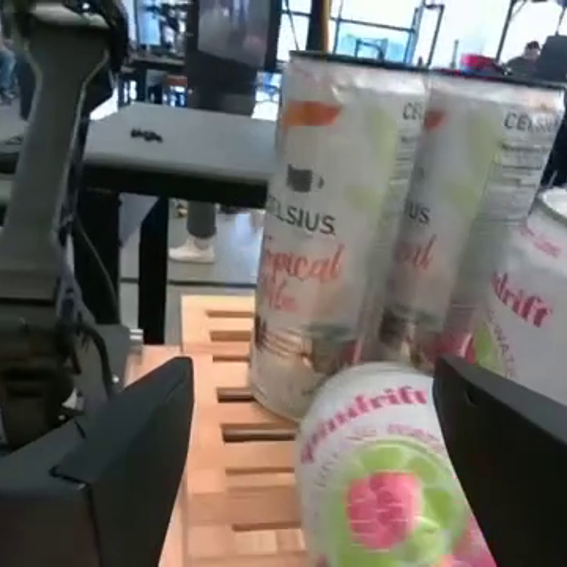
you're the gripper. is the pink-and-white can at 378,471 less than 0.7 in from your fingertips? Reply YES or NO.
NO

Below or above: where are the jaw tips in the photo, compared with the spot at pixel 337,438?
above

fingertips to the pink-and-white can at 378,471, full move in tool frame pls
right 0.7 in, then down 1.4 in, then forward 0.4 in

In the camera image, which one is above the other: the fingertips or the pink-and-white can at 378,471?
the fingertips

